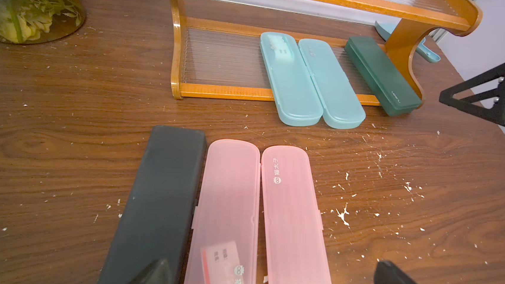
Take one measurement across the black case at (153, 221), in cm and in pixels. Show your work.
Physical size ≈ 7.3 cm
Edges: (123, 211), (188, 234)
Size in the image = √((188 - 123)² + (234 - 211)²) = 69 px
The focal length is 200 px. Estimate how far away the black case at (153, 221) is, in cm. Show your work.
Distance = focal length × physical size / size in the image = 200 × 7.3 / 69 = 21.2 cm
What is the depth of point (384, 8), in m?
0.291
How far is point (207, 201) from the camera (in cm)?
24.4
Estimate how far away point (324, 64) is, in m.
0.394
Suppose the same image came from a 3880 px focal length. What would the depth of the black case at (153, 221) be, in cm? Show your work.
Distance = focal length × physical size / size in the image = 3880 × 7.3 / 69 = 410.5 cm
